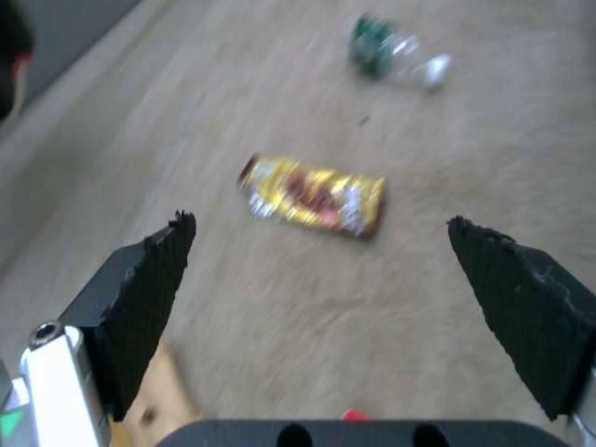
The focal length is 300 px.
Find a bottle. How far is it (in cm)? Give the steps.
Pixel: (398, 52)
Edge pixels: (350, 38), (447, 73)
Size in the image = √((447 - 350)² + (73 - 38)²) = 103 px
Physical size ≈ 15.7 cm
Depth = focal length × physical size / size in the image = 300 × 15.7 / 103 = 45.7 cm
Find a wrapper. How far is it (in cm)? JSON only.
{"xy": [314, 195], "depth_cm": 40.8}
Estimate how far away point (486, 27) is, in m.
0.52
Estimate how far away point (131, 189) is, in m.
0.52
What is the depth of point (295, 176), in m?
0.43
